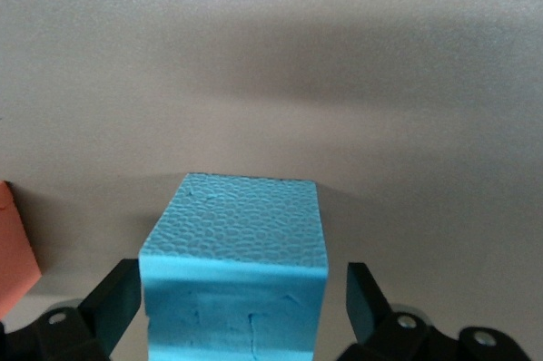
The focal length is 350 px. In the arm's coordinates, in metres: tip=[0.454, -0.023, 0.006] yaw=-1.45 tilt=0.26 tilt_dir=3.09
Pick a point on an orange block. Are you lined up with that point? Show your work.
Orange block: pixel (5, 270)
Going straight down, the gripper lands at: (247, 260)
Offset right in the image ≈ -0.113 m
Offset up in the image ≈ 0.006 m, ignoring height (the point only appears below the landing spot because of the viewpoint)
Image right, in the arm's axes = (cos(yaw), sin(yaw)) = (cos(-1.45), sin(-1.45)) = (0.121, -0.993)
Image up, in the arm's axes = (-sin(yaw), cos(yaw)) = (0.993, 0.121)
Move = offset right · image right + offset up · image up = -0.113 · (0.121, -0.993) + 0.006 · (0.993, 0.121) = (-0.008, 0.113) m
New position = tip + move = (0.454, -0.023) + (-0.008, 0.113) = (0.446, 0.090) m
Length of the move = √((-0.008)² + 0.113²) = 0.113 m
Lined up (within 0.02 m)? 0.113 ≥ 0.02, so no
